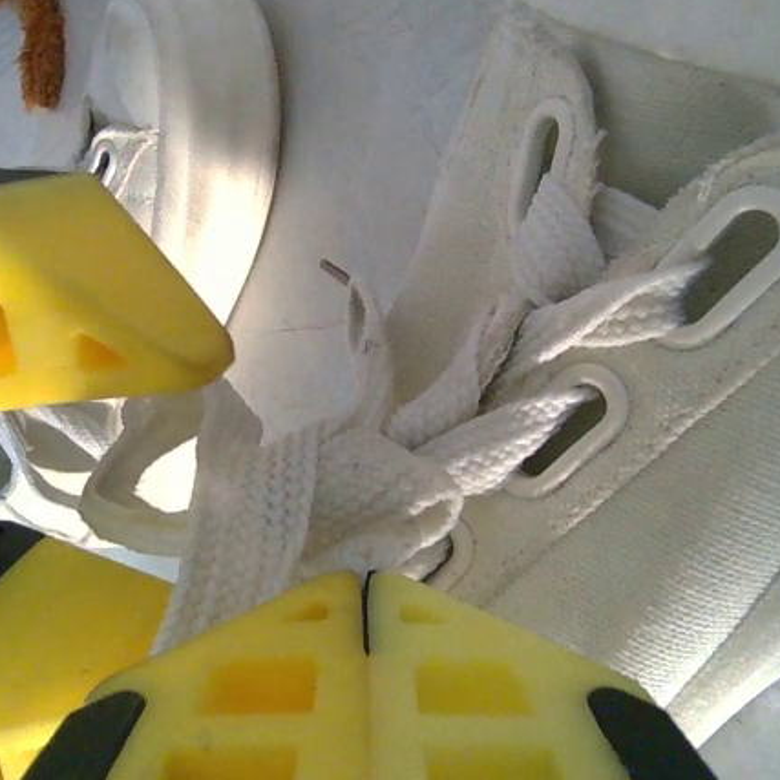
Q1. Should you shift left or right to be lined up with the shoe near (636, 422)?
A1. Right, as far as I can tell.

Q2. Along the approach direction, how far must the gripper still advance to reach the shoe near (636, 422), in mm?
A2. Still 17 mm.

